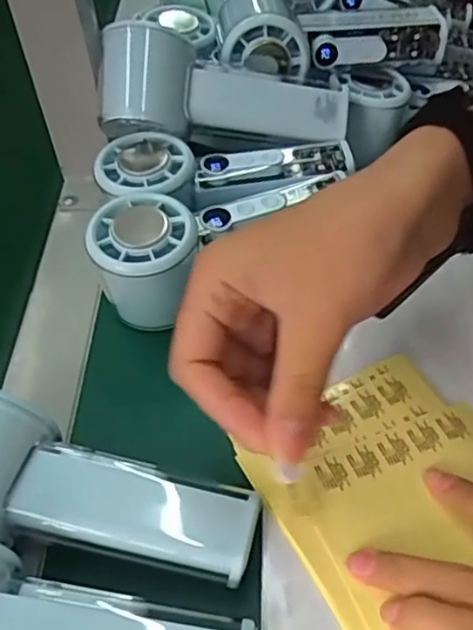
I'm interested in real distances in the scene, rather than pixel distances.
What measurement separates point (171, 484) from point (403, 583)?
108mm

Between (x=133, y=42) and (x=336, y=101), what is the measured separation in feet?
0.415

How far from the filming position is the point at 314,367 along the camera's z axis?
0.219m

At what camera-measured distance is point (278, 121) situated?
15.89 inches

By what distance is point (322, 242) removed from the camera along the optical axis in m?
0.224

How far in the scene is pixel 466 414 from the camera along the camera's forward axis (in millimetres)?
305

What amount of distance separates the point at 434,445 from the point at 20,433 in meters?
0.191

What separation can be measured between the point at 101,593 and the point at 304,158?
274 mm

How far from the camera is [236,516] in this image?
26.5cm

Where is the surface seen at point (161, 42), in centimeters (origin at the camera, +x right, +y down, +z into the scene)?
(-4.1, -15.7, 38.0)

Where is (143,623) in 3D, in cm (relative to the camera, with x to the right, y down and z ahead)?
(-3.5, 12.0, 23.6)

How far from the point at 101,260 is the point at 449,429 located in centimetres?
19.9

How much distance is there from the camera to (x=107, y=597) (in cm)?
24.4

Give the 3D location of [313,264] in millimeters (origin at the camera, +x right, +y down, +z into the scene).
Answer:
(28, -17, 222)

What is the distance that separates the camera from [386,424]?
300 mm

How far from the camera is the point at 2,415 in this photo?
0.275m

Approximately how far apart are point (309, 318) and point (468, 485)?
117 millimetres

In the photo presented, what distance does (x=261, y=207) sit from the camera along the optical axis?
36.0 cm
